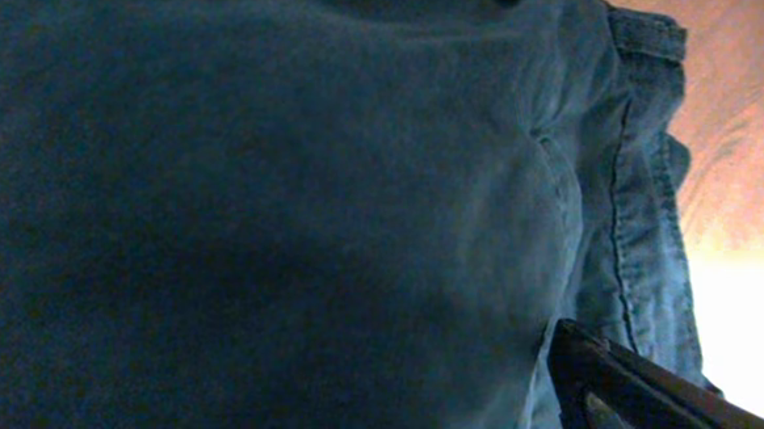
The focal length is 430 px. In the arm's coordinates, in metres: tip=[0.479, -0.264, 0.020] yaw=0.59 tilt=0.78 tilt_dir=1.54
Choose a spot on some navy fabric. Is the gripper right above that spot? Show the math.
Navy fabric: pixel (323, 162)
Going straight down, the gripper lands at: (342, 344)
Error right in the image ≈ -0.005 m
Error up in the image ≈ 0.041 m
Image right, in the arm's axes = (cos(yaw), sin(yaw)) = (cos(0.59), sin(0.59)) = (0.831, 0.556)
Image up, in the arm's axes = (-sin(yaw), cos(yaw)) = (-0.556, 0.831)
Move = error right × image right + error up × image up = -0.005 × (0.831, 0.556) + 0.041 × (-0.556, 0.831) = (-0.027, 0.031) m
New position = tip + move = (0.479, -0.264) + (-0.027, 0.031) = (0.452, -0.233) m
Distance to move = √((-0.027)² + 0.031²) = 0.041 m
Lined up (within 0.02 m)? 0.041 ≥ 0.02, so no
